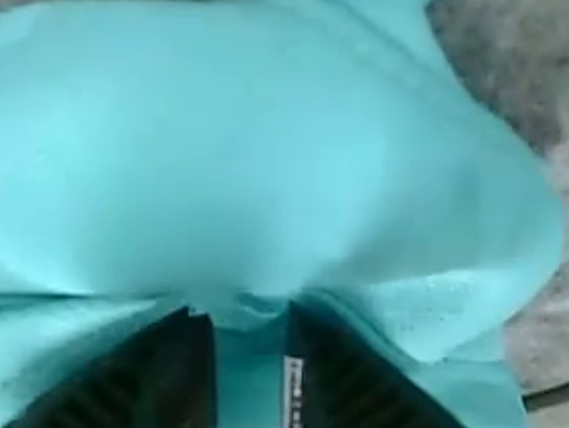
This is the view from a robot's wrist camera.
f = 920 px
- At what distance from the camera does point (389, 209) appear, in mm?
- about 126 millimeters
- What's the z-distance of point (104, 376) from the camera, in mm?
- about 114 millimeters
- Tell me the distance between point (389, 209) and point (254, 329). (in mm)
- about 27 millimeters
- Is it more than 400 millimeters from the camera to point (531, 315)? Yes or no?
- no
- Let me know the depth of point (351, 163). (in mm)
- about 122 millimeters
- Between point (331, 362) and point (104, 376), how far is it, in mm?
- about 29 millimeters
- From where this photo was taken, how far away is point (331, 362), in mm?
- about 119 millimeters
